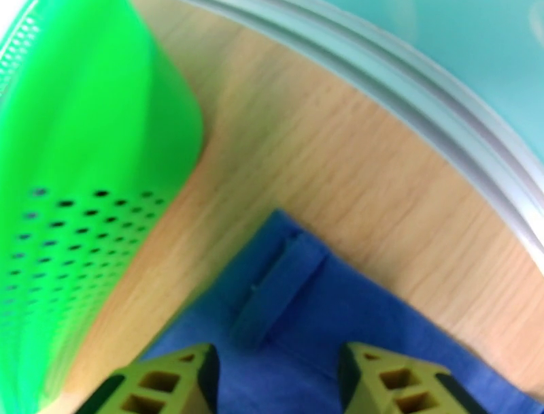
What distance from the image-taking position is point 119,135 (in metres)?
0.06

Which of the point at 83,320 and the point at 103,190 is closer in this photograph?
the point at 103,190

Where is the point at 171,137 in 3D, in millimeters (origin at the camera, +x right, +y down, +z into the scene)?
(-37, -26, 90)

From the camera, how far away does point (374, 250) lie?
99 mm

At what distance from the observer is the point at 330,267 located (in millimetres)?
101

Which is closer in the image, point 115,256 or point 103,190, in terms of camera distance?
point 103,190

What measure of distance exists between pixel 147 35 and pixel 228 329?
0.364 feet

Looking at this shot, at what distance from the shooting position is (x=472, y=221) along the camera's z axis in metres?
0.09

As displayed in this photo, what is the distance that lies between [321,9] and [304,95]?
0.378 feet

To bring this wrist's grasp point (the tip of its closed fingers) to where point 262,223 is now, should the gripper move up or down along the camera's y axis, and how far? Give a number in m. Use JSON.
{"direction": "up", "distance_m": 0.046}

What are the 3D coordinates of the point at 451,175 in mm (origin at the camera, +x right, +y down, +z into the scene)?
(64, -15, 91)

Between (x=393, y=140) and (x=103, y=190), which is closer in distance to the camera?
(x=103, y=190)

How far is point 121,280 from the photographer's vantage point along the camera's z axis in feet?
0.44

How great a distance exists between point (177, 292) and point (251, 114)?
0.09 meters

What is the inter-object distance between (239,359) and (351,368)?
1.99 inches

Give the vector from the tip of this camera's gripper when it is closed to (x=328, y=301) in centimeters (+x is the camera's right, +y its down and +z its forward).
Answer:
(1.5, -1.7, 1.1)

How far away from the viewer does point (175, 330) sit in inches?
4.65

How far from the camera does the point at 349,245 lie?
0.10 metres

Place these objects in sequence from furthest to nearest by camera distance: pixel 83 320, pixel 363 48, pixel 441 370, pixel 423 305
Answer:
pixel 363 48 > pixel 83 320 > pixel 423 305 > pixel 441 370

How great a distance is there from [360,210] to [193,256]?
0.07m

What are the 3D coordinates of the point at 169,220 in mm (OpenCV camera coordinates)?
(-51, 3, 126)

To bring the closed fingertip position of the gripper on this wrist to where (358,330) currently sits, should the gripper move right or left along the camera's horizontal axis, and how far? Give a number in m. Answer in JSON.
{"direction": "right", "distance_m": 0.027}

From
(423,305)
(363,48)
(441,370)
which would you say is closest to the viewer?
(441,370)

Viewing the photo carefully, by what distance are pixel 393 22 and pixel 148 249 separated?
7.61 inches

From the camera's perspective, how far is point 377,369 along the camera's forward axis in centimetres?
6.9

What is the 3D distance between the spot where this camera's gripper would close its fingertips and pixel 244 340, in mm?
24

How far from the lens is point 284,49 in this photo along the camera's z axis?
0.382 ft
